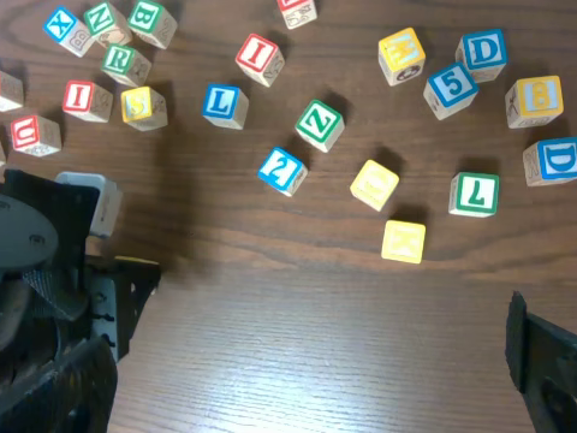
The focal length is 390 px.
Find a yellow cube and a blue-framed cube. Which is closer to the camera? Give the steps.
Yellow cube: at (402, 244), depth ≈ 30.7 cm
Blue-framed cube: at (225, 102), depth ≈ 34.4 cm
Depths: 30.7 < 34.4
Closer: yellow cube
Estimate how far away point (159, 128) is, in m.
0.389
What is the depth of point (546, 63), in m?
0.328
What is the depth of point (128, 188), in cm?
39.0
